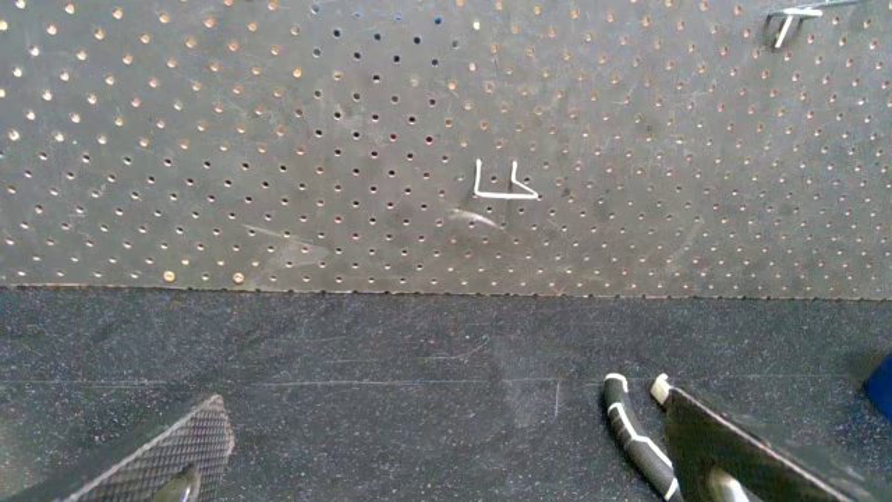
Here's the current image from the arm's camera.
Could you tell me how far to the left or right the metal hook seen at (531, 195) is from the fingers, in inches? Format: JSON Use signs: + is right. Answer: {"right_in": 2}
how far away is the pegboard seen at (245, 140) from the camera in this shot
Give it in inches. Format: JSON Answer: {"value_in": 12}
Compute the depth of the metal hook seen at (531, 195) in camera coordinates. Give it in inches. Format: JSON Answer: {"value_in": 14}
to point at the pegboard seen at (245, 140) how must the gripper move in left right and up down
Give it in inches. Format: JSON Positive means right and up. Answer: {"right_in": -6, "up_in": 0}
